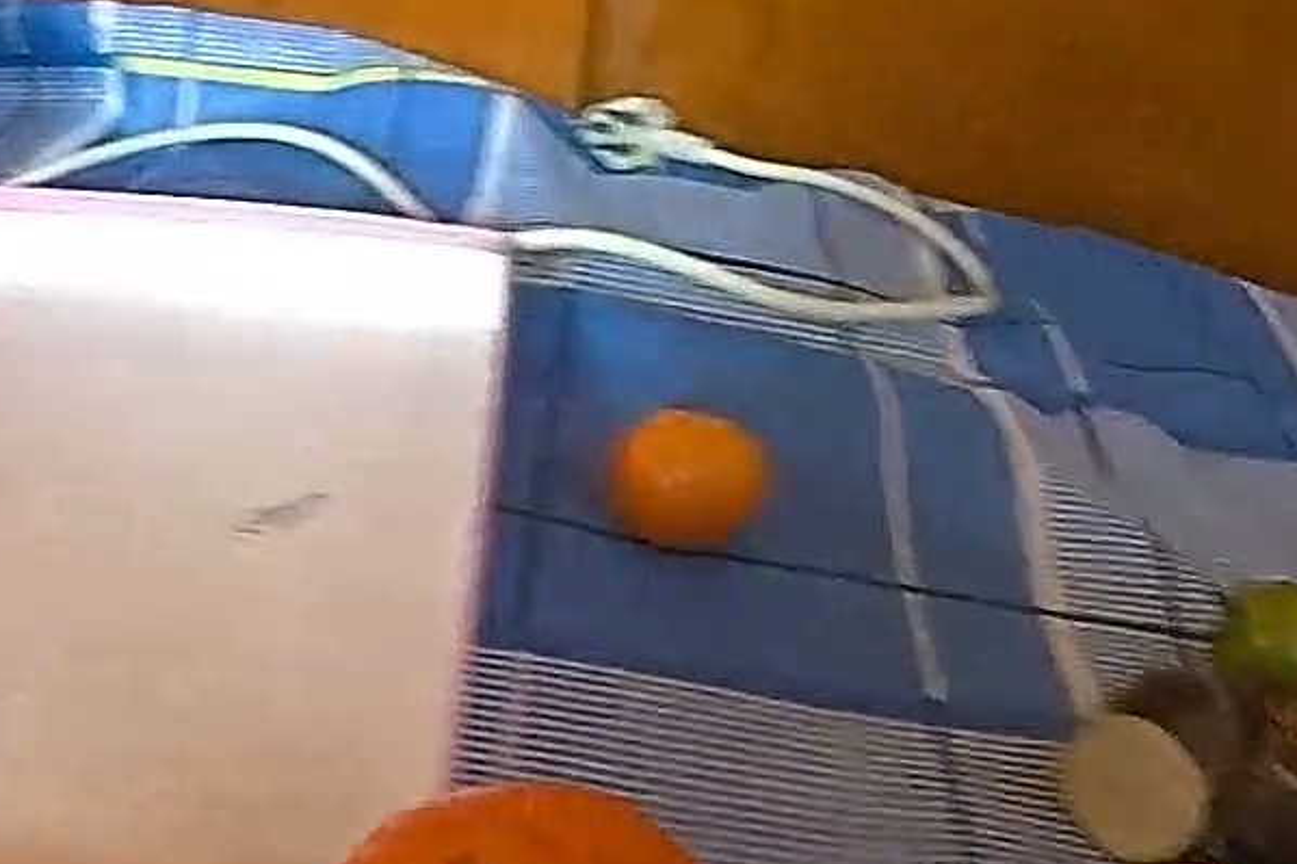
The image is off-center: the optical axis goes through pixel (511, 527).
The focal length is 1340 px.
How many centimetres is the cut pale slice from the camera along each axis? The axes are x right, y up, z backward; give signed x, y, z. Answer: (12.6, -4.1, -24.3)
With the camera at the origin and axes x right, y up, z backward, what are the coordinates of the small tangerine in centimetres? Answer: (4.1, 2.5, -30.5)
